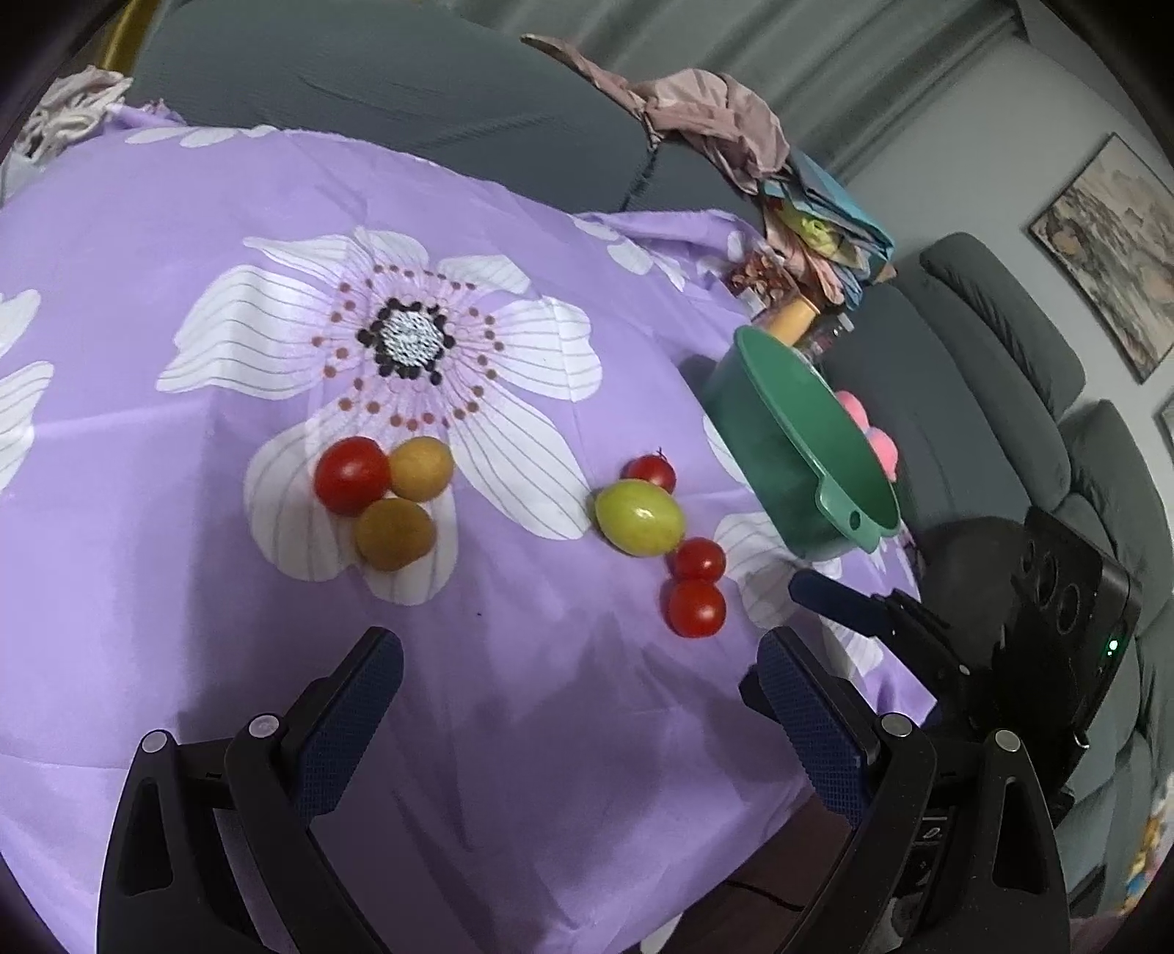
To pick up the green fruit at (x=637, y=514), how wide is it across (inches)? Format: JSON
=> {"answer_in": 1.5}
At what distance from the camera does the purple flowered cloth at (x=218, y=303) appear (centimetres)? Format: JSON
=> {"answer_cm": 12.7}
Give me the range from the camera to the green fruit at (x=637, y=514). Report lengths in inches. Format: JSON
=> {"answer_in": 8.0}
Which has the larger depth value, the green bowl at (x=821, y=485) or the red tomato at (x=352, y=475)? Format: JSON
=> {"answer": "green bowl"}
